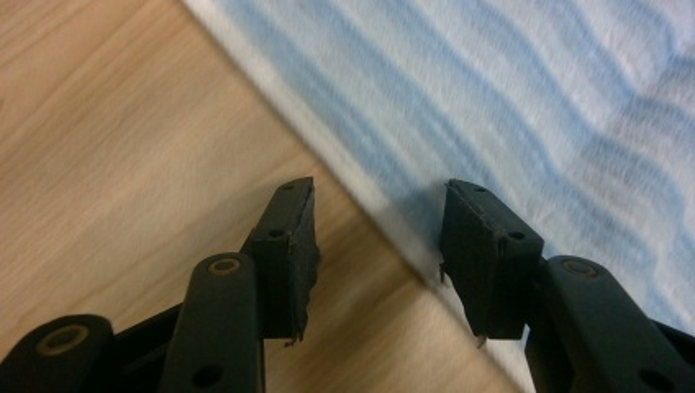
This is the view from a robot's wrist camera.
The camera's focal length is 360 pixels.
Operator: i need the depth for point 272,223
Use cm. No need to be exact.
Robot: 8cm.
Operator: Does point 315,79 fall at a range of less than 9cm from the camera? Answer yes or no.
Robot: No.
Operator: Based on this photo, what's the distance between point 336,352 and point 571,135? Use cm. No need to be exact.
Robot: 10cm.
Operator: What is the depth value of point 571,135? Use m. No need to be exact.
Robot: 0.12m.
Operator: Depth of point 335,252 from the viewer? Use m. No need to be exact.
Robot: 0.11m.
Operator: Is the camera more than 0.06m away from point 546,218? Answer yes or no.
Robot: Yes.
